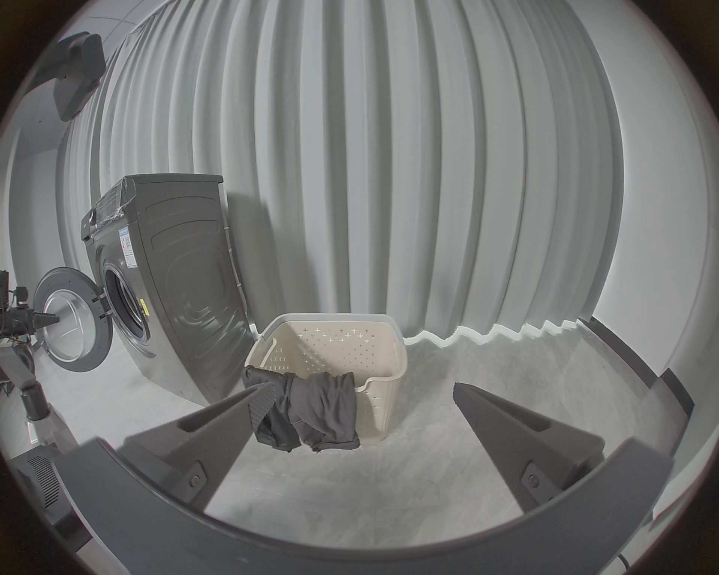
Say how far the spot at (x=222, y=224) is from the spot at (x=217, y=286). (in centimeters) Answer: 24.7
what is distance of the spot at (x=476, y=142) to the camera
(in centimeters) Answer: 59.3
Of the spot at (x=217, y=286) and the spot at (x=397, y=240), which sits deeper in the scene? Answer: spot at (x=397, y=240)
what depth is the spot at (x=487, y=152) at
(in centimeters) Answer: 65.7
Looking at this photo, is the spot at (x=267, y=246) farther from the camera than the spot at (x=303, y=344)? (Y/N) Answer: Y.
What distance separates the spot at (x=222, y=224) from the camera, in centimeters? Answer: 65.7
